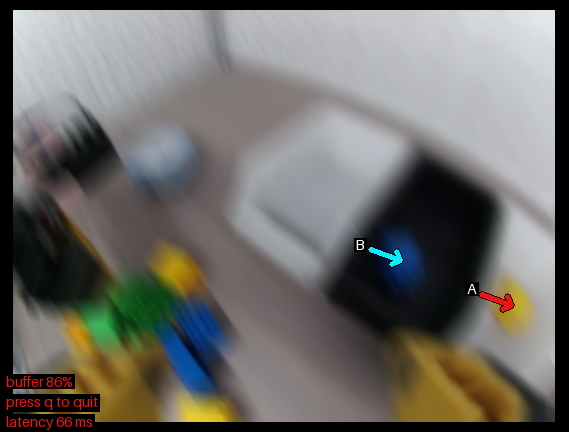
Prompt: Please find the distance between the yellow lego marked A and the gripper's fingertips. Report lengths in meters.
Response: 0.264 m.

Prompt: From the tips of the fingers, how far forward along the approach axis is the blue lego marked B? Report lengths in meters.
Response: 0.143 m.

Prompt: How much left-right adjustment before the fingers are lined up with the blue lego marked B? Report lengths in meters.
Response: 0.108 m right.

